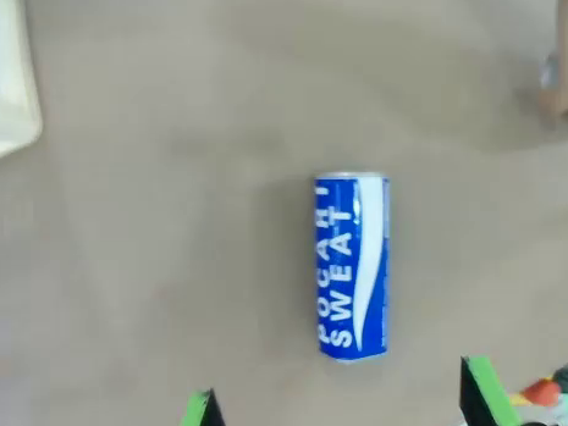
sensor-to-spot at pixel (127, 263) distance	12.5 in
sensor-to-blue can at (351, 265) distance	11.5 in
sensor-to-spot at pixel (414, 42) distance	13.6 in
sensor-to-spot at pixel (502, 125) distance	14.4 in
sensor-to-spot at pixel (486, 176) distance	14.4 in
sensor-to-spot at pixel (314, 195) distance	13.3 in
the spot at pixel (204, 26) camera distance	12.4 in
